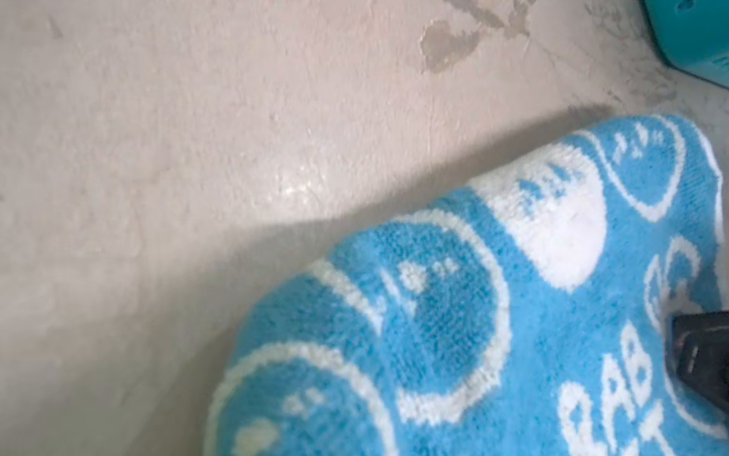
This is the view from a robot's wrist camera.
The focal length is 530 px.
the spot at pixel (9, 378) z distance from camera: 3.1 inches
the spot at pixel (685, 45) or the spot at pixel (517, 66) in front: The spot at pixel (517, 66)
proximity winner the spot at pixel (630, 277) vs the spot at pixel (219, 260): The spot at pixel (219, 260)
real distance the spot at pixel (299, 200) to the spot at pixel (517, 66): 4.4 inches
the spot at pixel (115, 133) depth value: 4.0 inches
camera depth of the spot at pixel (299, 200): 4.8 inches
